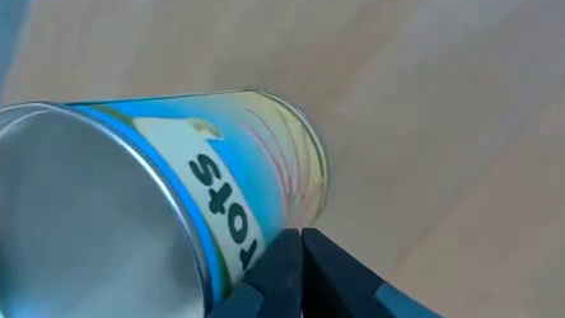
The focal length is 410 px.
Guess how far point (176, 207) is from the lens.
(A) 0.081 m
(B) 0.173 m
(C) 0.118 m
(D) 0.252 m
A
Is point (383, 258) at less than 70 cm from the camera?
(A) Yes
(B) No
A
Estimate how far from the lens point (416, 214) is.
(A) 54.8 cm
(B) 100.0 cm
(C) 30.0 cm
C
